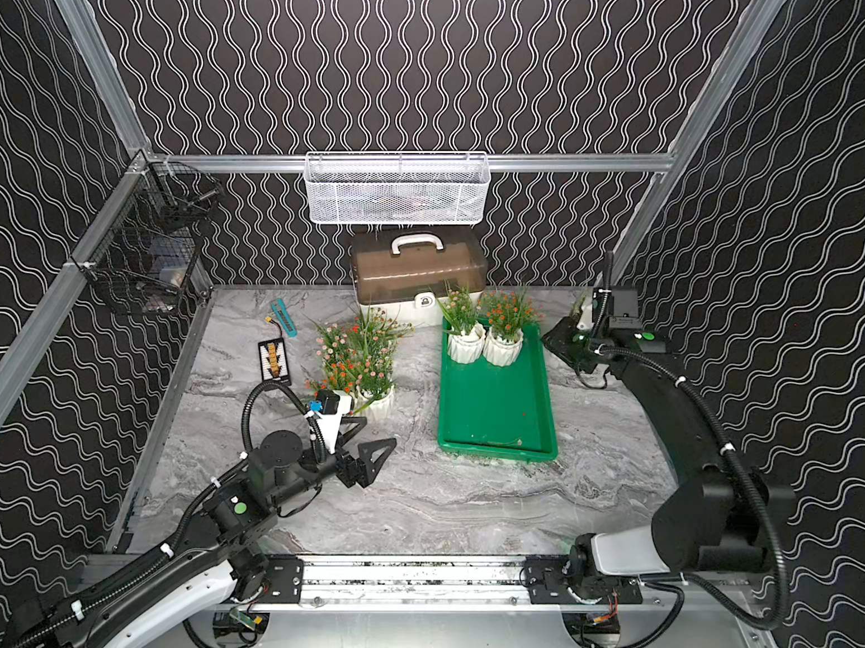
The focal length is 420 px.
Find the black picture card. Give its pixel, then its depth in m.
(276, 372), 1.023 m
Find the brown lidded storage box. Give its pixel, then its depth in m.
(405, 271), 0.968 m
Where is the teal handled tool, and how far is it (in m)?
(290, 325), 1.129 m
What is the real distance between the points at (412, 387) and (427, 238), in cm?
37.1
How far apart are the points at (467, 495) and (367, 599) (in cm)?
27.0
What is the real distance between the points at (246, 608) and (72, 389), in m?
0.491
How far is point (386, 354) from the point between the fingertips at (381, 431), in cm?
22.1
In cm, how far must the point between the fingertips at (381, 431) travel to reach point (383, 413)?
22.6
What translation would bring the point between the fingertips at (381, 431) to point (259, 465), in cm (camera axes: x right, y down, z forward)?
-15.7, 0.2, -17.7
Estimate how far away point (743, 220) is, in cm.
77.3
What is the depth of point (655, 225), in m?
1.044
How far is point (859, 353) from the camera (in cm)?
57.1
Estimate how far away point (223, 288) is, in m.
1.253
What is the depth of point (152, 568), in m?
0.490
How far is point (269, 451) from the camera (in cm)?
55.8
